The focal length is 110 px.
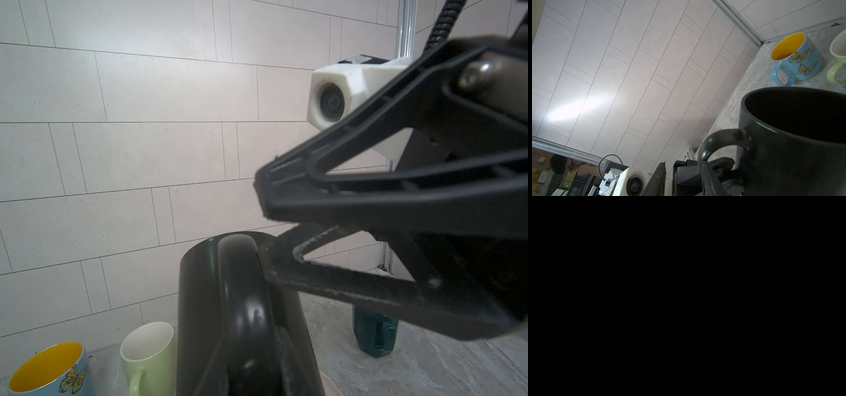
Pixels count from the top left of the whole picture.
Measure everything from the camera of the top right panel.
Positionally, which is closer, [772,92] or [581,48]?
[772,92]

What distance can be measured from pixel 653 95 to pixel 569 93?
16.40 inches

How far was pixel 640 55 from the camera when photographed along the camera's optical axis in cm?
57.1

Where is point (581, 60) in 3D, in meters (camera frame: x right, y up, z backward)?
(-0.497, 0.206, -0.536)

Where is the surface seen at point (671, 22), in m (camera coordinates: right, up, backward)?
(-0.061, 0.392, -0.552)

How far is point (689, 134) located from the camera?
0.73 metres

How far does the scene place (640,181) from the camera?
0.430 feet

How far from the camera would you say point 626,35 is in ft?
1.77

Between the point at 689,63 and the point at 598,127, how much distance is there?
61.6cm

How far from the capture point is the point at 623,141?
675mm

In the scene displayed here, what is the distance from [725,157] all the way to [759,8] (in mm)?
644

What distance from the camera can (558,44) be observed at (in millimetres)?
506

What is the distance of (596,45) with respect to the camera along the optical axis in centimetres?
53.0

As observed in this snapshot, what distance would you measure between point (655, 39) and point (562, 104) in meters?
0.58

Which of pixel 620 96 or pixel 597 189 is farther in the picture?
pixel 620 96

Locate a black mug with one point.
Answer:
[786, 153]

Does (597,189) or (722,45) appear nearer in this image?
(597,189)

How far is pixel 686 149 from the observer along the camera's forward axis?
0.76m
